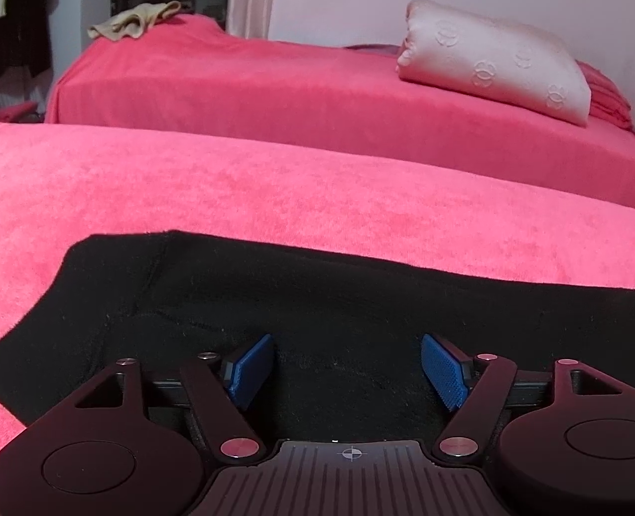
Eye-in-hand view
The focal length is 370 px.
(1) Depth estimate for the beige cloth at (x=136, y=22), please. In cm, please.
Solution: Its depth is about 77.1 centimetres.
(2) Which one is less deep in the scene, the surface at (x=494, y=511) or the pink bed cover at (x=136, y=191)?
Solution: The surface at (x=494, y=511) is the nearer one.
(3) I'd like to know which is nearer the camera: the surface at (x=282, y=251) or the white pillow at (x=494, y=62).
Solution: The surface at (x=282, y=251) is nearer the lens.
